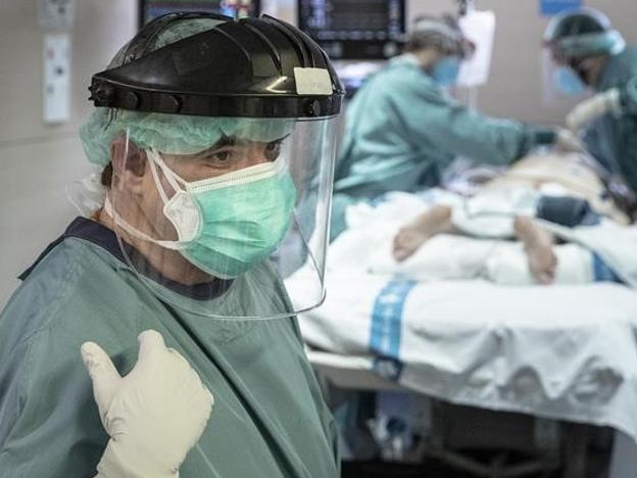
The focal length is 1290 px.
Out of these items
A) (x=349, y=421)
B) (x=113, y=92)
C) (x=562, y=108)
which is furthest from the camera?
(x=562, y=108)

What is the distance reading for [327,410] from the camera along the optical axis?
1.99m

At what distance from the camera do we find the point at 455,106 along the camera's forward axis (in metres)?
4.58

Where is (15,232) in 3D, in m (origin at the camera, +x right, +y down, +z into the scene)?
(-1.00, -0.02, 4.29)

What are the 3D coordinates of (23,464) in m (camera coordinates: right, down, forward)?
(-0.34, 0.26, 1.47)

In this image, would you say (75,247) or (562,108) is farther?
(562,108)

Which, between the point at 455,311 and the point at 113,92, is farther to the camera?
the point at 455,311

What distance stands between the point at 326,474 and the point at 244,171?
1.62 feet

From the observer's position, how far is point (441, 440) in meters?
3.96

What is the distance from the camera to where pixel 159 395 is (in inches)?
56.2

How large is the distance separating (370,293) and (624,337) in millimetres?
687

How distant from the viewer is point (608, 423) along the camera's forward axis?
3338 millimetres

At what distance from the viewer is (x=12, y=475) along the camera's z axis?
147cm

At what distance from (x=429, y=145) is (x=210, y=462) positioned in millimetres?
3131

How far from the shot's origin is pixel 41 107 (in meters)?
4.41

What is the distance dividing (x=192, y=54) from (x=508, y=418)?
8.62 ft

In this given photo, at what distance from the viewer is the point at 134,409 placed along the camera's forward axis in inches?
55.7

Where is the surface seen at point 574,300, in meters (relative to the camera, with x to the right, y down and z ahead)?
(0.71, 0.17, 3.58)

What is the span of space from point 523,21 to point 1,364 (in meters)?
5.08

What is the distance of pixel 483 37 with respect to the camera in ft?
16.3

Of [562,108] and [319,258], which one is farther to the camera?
[562,108]

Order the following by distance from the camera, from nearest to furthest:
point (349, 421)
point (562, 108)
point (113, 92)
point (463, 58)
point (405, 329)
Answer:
point (113, 92), point (405, 329), point (349, 421), point (463, 58), point (562, 108)

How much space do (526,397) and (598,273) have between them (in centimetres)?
61
